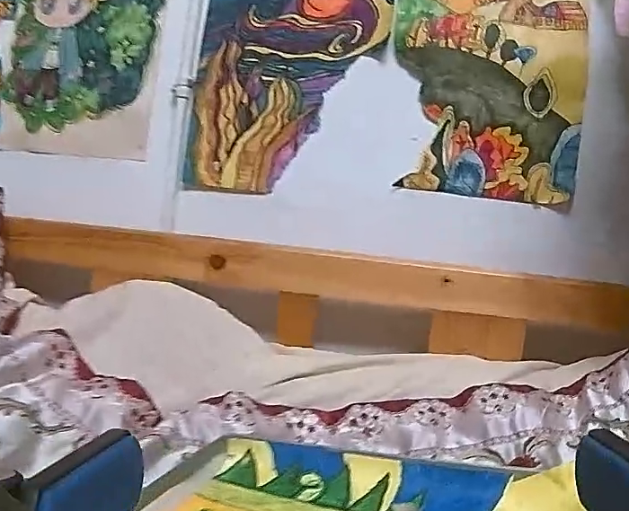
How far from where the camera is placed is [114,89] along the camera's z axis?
0.92 metres

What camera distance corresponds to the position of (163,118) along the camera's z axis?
91.3cm

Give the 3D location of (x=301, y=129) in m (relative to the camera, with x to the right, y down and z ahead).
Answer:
(-0.018, -0.168, 0.889)

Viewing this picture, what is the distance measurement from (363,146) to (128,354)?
400 mm

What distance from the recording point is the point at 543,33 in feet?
2.73

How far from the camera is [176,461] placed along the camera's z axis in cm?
61.9

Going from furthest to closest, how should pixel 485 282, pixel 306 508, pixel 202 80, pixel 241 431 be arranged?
pixel 202 80 → pixel 485 282 → pixel 241 431 → pixel 306 508

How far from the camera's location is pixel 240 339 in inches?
31.39

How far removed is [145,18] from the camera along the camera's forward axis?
0.91m

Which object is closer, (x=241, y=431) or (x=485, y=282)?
(x=241, y=431)

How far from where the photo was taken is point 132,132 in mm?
920

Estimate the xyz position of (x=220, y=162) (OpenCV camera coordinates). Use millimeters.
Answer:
(-128, -126, 907)

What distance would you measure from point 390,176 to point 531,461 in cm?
42.3

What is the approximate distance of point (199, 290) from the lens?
859 millimetres

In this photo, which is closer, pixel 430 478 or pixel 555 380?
pixel 430 478

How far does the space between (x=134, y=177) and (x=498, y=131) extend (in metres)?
0.50

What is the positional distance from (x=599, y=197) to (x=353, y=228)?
334 mm

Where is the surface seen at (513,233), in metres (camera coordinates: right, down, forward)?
(0.261, -0.029, 0.859)

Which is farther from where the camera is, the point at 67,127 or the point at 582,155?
the point at 67,127

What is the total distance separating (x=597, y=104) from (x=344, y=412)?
1.709ft

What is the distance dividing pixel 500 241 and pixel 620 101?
0.25 metres

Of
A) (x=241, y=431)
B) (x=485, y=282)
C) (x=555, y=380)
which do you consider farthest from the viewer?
(x=485, y=282)

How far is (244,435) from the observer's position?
0.64 metres
